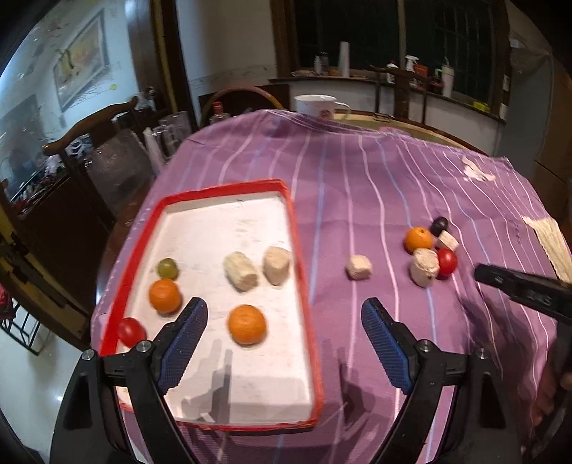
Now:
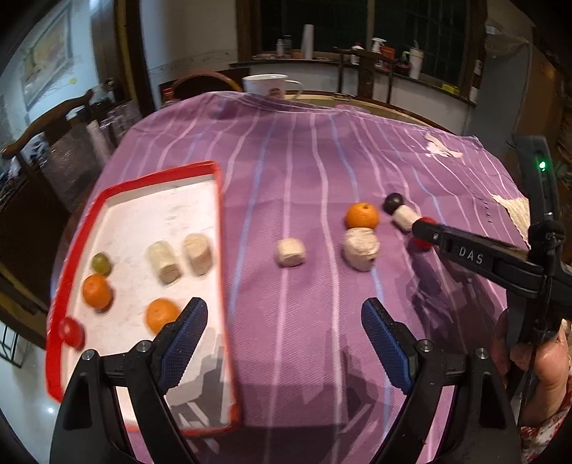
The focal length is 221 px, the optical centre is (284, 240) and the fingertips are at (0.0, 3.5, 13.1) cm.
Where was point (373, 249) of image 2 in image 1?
[434, 268]
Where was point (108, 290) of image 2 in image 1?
[178, 294]
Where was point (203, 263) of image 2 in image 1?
[281, 274]
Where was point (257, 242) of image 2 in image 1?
[327, 257]
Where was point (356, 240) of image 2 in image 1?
[421, 257]
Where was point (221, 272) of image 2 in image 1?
[298, 283]
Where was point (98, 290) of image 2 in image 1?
[169, 294]
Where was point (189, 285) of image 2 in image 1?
[265, 294]
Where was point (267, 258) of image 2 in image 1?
[338, 272]
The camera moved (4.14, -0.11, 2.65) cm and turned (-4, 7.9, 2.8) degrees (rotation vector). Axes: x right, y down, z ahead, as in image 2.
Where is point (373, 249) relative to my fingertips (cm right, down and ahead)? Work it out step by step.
Match in image 1: (434, 268)
Lens distortion: too large to triangulate
Estimated depth ≈ 18.2 cm
Right of the camera ≈ 7.8 cm
Down from the camera ≈ 0.9 cm
From the fingertips = (right, down, depth) − fingertips = (7.8, 0.9, 18.2) − (0.0, 3.5, 13.1) = (7.8, -2.6, 5.1) cm
Between the fingers? no
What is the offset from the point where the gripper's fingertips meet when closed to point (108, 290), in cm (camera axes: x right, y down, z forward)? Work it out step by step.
Match in image 1: (178, 294)
Lens distortion: too large to triangulate
Estimated depth ≈ 16.0 cm
Right of the camera ≈ -17.3 cm
Down from the camera ≈ 4.9 cm
From the fingertips = (right, down, depth) − fingertips = (-17.3, 4.9, 16.0) − (0.0, 3.5, 13.1) = (-17.3, 1.4, 2.9) cm
Between the fingers? no
